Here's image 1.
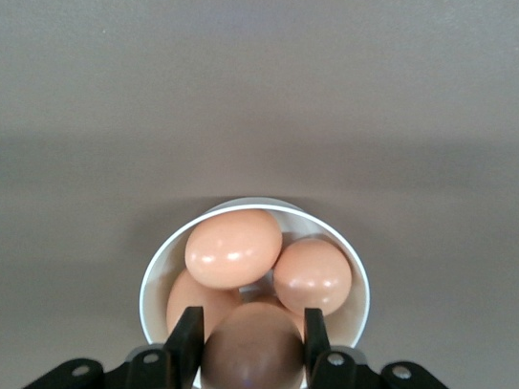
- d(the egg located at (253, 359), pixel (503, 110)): 7.7 inches
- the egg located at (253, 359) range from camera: 5.5 inches
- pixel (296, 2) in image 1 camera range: 7.4 inches
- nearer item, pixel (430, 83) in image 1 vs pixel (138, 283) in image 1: pixel (430, 83) in image 1
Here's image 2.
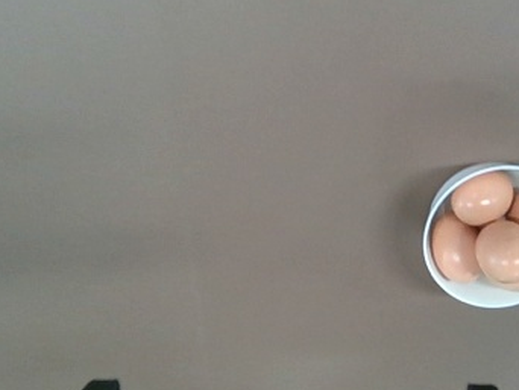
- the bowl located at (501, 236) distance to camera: 15.6 inches
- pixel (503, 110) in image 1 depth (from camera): 8.2 inches
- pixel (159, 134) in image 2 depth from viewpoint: 18.7 inches
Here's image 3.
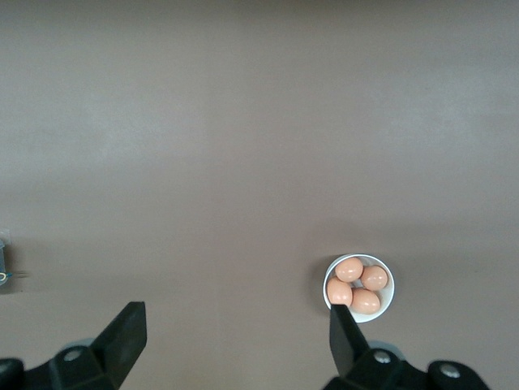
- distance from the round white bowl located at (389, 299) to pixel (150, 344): 17.4 inches
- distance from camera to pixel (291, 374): 23.1 inches
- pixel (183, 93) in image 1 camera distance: 7.9 inches
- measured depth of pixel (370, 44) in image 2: 16.9 inches
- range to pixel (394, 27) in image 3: 20.6 inches
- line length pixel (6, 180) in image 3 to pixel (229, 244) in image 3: 16.5 inches
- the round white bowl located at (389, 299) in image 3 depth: 20.7 inches
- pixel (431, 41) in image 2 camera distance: 16.7 inches
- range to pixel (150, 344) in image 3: 23.1 inches
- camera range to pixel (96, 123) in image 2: 18.8 inches
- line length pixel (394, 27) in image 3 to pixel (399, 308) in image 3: 19.4 inches
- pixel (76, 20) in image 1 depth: 7.4 inches
